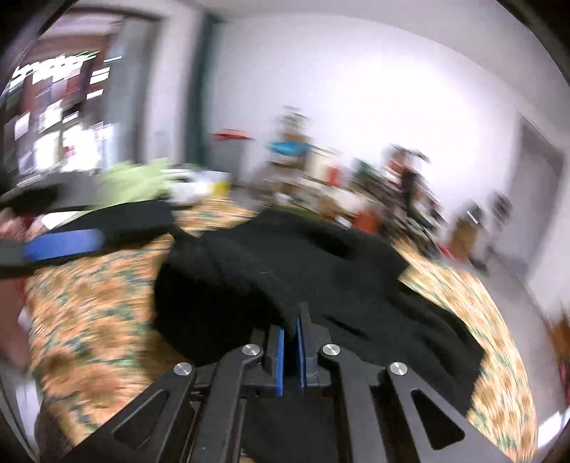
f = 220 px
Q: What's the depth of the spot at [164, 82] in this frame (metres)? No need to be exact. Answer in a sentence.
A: Seen from the camera, the spot at [164, 82] lies at a depth of 1.6 metres.
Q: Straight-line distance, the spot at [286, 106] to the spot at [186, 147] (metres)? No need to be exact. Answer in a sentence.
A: From the spot at [286, 106] to the spot at [186, 147] it is 1.3 metres.
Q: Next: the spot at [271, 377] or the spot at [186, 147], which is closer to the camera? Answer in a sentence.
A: Comparing the spot at [271, 377] with the spot at [186, 147], the nearer to the camera is the spot at [271, 377].
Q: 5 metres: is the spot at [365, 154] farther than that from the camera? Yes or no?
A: no
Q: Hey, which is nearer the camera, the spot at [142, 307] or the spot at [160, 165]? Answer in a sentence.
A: Comparing the spot at [142, 307] and the spot at [160, 165], the smaller distance from the camera belongs to the spot at [142, 307].
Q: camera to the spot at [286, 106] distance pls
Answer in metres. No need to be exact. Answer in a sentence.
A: The distance from the camera to the spot at [286, 106] is 2.1 metres.
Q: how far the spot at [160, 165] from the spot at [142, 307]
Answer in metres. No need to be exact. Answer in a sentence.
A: The vector from the spot at [160, 165] to the spot at [142, 307] has a length of 0.4 metres.
